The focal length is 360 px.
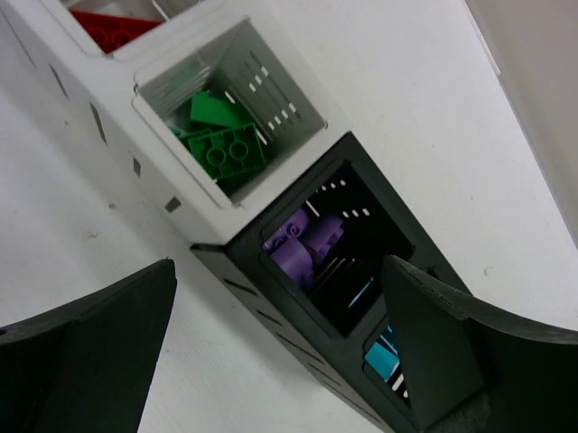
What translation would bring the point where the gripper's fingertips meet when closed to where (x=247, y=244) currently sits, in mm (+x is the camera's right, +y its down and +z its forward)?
(-17, -6, 37)

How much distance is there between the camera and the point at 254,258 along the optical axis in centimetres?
18.7

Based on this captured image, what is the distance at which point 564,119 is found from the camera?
1.570 feet

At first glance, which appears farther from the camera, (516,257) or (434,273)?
(516,257)

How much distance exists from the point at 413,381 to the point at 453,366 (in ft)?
0.107

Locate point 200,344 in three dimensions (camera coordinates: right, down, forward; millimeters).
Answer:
(-76, 105, 297)

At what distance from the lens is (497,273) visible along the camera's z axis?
45.3cm

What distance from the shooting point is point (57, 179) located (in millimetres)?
263

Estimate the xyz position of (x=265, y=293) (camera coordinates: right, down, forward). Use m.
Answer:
(-0.013, 0.040, 0.190)

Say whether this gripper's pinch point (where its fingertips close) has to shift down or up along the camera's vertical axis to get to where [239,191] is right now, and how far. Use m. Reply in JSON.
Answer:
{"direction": "up", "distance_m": 0.037}

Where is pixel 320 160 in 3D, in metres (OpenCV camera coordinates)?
(0.017, -0.034, 0.209)

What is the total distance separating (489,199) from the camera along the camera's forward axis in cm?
45.5

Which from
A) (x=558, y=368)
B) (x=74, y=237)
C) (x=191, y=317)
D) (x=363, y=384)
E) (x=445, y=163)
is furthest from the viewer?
(x=445, y=163)

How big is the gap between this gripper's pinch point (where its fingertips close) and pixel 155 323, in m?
0.052

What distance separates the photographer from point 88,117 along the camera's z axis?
8.54 inches

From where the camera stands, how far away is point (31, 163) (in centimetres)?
25.7

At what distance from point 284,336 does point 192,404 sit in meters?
0.106

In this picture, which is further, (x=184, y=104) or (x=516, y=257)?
(x=516, y=257)

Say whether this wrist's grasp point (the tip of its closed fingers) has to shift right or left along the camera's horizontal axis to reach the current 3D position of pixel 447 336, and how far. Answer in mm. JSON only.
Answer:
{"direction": "right", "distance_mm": 43}

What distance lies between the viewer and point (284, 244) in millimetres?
258

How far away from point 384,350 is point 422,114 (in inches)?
11.06

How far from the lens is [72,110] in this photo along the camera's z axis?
25.5cm

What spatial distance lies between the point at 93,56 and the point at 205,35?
5.5 centimetres

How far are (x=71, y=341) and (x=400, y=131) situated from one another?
38.6cm

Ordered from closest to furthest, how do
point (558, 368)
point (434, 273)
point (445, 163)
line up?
point (558, 368), point (434, 273), point (445, 163)

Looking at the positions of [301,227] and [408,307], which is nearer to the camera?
[408,307]

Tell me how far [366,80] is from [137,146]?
29.1 centimetres
